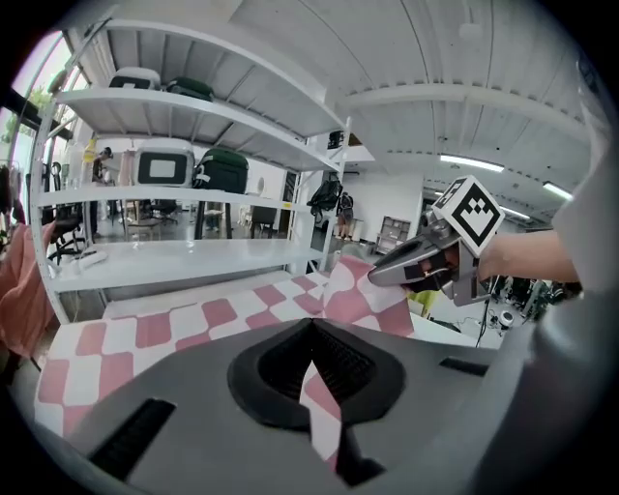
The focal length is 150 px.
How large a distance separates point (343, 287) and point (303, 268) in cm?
173.4

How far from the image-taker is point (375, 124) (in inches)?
81.74

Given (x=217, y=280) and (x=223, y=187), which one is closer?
(x=223, y=187)

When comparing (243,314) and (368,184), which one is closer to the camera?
(243,314)

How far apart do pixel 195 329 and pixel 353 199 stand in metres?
5.075

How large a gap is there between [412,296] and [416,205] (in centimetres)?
354.2

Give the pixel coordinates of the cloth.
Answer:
(325,406)

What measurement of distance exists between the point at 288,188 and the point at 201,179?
342.5cm

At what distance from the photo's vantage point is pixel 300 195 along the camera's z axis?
5.508ft

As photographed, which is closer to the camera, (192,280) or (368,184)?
(192,280)

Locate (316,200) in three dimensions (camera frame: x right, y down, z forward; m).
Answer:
(0.067, -0.389, 1.200)

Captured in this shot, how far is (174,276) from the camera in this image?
55.5 cm

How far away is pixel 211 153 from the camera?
2.073ft

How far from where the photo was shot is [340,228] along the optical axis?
4.681 meters

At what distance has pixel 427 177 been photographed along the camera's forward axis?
348.1cm

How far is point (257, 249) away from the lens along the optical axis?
1.176m

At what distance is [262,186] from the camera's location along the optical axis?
382.0 centimetres

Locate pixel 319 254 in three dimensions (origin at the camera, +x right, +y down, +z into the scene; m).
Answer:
(0.105, 0.080, 1.408)
